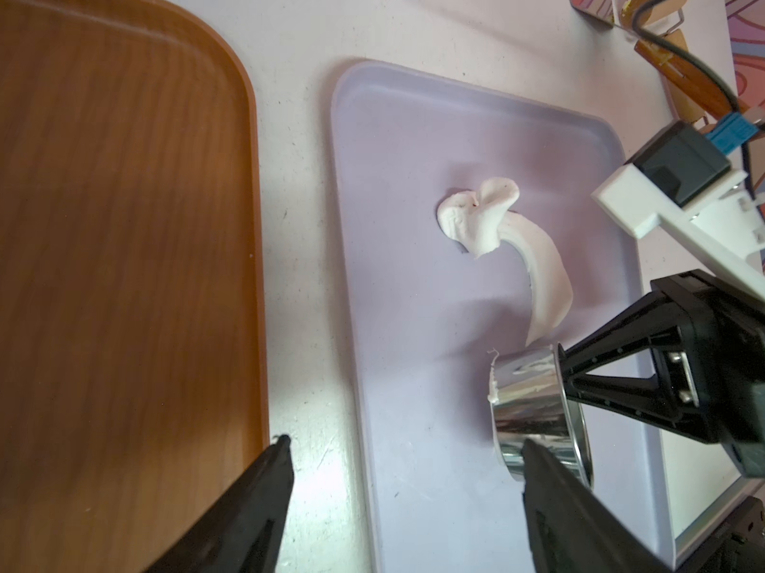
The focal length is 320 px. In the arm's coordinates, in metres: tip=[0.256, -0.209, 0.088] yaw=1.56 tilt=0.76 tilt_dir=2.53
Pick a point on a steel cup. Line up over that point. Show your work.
Steel cup: at (529, 402)
Going straight down, the gripper lands at: (331, 408)
Gap right in the picture ≈ 0.092 m
Gap up in the picture ≈ 0.001 m
Picture right, in the arm's axes = (cos(yaw), sin(yaw)) = (cos(1.56), sin(1.56)) = (0.011, 1.000)
Picture up, in the arm's axes = (-sin(yaw), cos(yaw)) = (-1.000, 0.011)
Move = gap right * picture right + gap up * picture up = 0.092 * (0.011, 1.000) + 0.001 * (-1.000, 0.011) = (0.000, 0.092) m
Target = tip + move = (0.256, -0.209) + (0.000, 0.092) = (0.256, -0.117) m
Length of the move = sqrt(0.000^2 + 0.092^2) = 0.092 m
Already lined up (within 0.02 m)? 0.092 >= 0.02, so no
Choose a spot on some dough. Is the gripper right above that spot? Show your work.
Dough: at (476, 223)
Going straight down, the gripper lands at: (331, 408)
Gap right in the picture ≈ 0.075 m
Gap up in the picture ≈ 0.094 m
Picture right, in the arm's axes = (cos(yaw), sin(yaw)) = (cos(1.56), sin(1.56)) = (0.011, 1.000)
Picture up, in the arm's axes = (-sin(yaw), cos(yaw)) = (-1.000, 0.011)
Move = gap right * picture right + gap up * picture up = 0.075 * (0.011, 1.000) + 0.094 * (-1.000, 0.011) = (-0.093, 0.076) m
Target = tip + move = (0.256, -0.209) + (-0.093, 0.076) = (0.163, -0.133) m
Length of the move = sqrt((-0.093)^2 + 0.076^2) = 0.120 m
Lined up (within 0.02 m)? 0.120 >= 0.02, so no
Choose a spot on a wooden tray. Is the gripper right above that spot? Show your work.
Wooden tray: at (92, 249)
Going straight down, the gripper lands at: (331, 408)
Gap right in the picture ≈ -0.096 m
Gap up in the picture ≈ 0.065 m
Picture right, in the arm's axes = (cos(yaw), sin(yaw)) = (cos(1.56), sin(1.56)) = (0.011, 1.000)
Picture up, in the arm's axes = (-sin(yaw), cos(yaw)) = (-1.000, 0.011)
Move = gap right * picture right + gap up * picture up = -0.096 * (0.011, 1.000) + 0.065 * (-1.000, 0.011) = (-0.066, -0.095) m
Target = tip + move = (0.256, -0.209) + (-0.066, -0.095) = (0.190, -0.304) m
Length of the move = sqrt((-0.066)^2 + (-0.095)^2) = 0.116 m
Lined up (within 0.02 m)? 0.116 >= 0.02, so no
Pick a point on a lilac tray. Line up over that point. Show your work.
Lilac tray: at (389, 149)
Going straight down, the gripper lands at: (331, 408)
Gap right in the picture ≈ 0.029 m
Gap up in the picture ≈ 0.134 m
Picture right, in the arm's axes = (cos(yaw), sin(yaw)) = (cos(1.56), sin(1.56)) = (0.011, 1.000)
Picture up, in the arm's axes = (-sin(yaw), cos(yaw)) = (-1.000, 0.011)
Move = gap right * picture right + gap up * picture up = 0.029 * (0.011, 1.000) + 0.134 * (-1.000, 0.011) = (-0.134, 0.030) m
Target = tip + move = (0.256, -0.209) + (-0.134, 0.030) = (0.122, -0.179) m
Length of the move = sqrt((-0.134)^2 + 0.030^2) = 0.137 m
Already lined up (within 0.02 m)? 0.137 >= 0.02, so no
